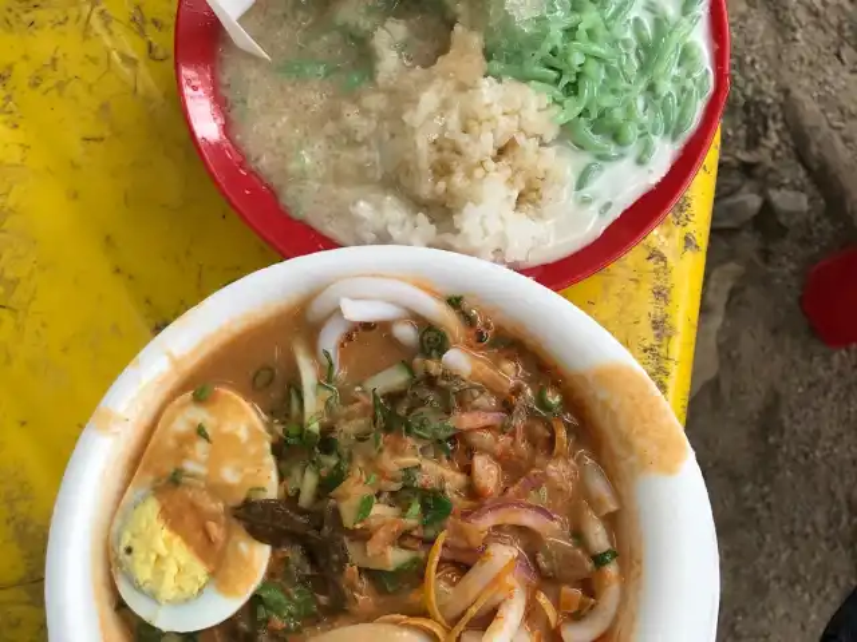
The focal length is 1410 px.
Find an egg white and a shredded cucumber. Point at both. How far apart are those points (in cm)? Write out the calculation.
Egg white: at (209, 594), depth ≈ 31.4 cm
Shredded cucumber: at (390, 380), depth ≈ 33.4 cm
Offset across the image ≈ 6.2 cm
Depth offset = 33.4 - 31.4 = 2.0 cm
Straight-line distance = sqrt(offset across the image^2 + depth offset^2) = sqrt(6.2^2 + 2.0^2) = 6.5 cm
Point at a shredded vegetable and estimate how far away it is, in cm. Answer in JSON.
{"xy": [433, 581], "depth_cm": 31.4}
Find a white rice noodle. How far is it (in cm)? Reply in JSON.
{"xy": [388, 296], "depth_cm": 32.7}
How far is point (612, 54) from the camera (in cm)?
40.1
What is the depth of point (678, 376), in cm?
40.3
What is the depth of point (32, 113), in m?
0.406
